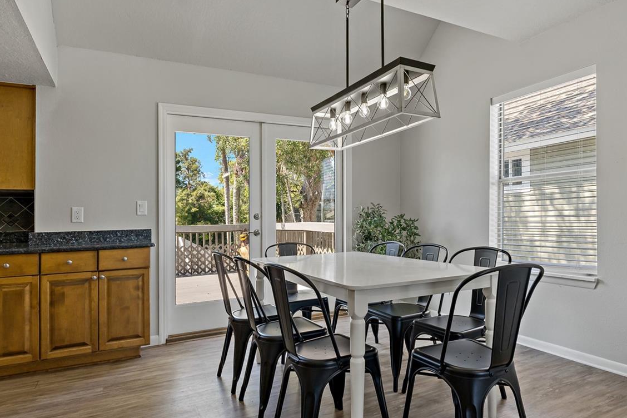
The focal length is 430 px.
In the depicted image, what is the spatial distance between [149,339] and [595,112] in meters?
3.84

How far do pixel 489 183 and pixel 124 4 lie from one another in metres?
3.39

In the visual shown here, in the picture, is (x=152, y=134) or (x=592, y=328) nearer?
(x=592, y=328)

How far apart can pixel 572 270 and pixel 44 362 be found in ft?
13.1

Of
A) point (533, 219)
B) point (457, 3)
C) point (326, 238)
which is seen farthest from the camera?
point (326, 238)

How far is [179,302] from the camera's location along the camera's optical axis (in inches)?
159

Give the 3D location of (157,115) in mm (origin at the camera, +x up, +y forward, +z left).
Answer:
(826, 3909, 1371)

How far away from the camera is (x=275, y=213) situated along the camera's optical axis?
14.5 feet

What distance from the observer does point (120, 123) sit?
3788mm

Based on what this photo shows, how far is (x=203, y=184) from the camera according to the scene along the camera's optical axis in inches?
162

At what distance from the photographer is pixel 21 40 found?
261 centimetres

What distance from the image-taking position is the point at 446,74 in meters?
4.40

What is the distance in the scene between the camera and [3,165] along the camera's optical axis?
341 cm

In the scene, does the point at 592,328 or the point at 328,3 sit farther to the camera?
the point at 328,3

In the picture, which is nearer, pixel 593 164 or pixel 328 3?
pixel 593 164

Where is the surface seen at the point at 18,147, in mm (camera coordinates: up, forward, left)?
(475, 3450, 2263)

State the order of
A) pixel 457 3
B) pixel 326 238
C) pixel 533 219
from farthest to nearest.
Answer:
pixel 326 238 > pixel 533 219 > pixel 457 3

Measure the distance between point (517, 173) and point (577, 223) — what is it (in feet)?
2.25

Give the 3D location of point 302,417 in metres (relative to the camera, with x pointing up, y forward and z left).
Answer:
(-0.93, 1.93, 0.05)

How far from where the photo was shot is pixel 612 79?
2.95 metres

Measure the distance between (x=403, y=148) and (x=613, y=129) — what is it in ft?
7.67

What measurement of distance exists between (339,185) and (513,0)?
2440 mm

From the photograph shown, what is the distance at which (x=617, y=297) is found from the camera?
2906 mm
